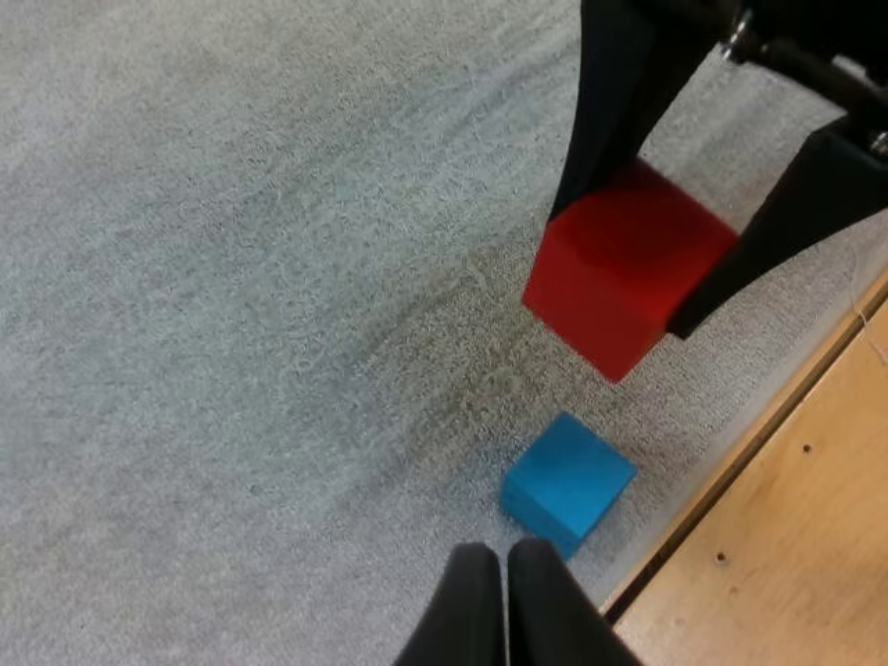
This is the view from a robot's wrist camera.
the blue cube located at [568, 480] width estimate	40 millimeters
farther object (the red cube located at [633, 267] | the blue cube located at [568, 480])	the blue cube
